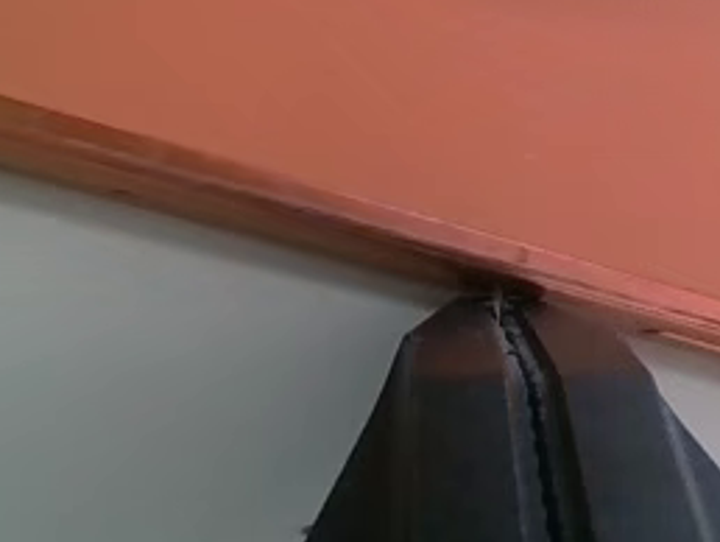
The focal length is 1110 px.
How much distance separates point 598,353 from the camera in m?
0.078

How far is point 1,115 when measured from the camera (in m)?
0.084

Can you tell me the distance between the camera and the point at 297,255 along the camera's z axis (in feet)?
0.323

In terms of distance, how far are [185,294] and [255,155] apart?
14 mm

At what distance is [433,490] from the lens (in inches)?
2.56

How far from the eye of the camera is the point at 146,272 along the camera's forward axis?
0.093 meters

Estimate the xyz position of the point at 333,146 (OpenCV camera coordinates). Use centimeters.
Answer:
(-0.2, -1.0, 9.2)

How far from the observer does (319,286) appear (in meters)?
0.099

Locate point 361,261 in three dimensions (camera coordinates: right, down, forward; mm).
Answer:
(0, -1, 98)

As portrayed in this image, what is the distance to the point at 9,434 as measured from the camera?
3.45 inches

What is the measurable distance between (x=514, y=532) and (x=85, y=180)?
1.86 inches

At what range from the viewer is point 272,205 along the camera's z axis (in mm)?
91

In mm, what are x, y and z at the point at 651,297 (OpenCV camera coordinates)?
(26, 2, 97)

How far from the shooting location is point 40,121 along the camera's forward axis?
0.084m

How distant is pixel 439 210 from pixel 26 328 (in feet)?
0.115

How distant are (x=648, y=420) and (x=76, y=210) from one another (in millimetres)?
50
